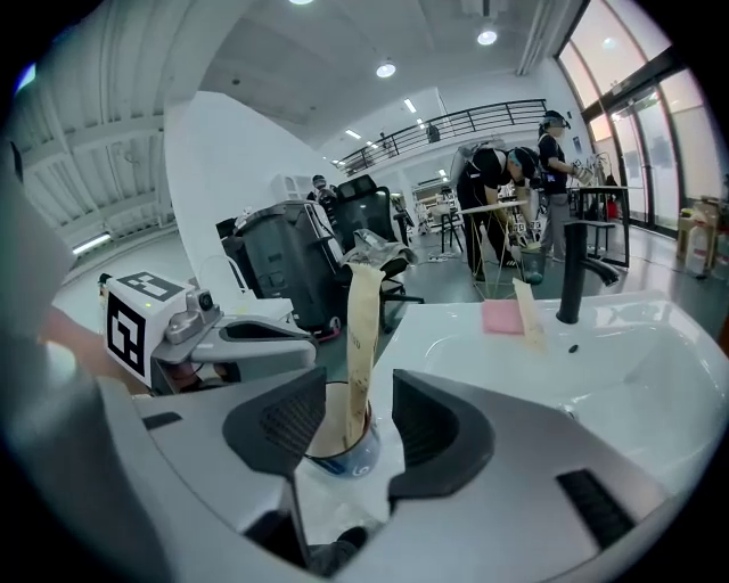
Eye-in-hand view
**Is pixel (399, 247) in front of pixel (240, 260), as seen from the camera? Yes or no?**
yes

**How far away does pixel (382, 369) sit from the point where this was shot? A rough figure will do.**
11 inches

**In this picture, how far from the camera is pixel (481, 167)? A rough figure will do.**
41 inches

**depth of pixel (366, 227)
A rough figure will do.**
54 inches

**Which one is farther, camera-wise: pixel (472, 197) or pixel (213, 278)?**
pixel (472, 197)

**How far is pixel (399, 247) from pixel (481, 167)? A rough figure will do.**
39 inches

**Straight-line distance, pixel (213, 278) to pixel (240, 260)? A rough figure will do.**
16 inches

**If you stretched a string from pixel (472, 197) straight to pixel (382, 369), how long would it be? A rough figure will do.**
63 inches

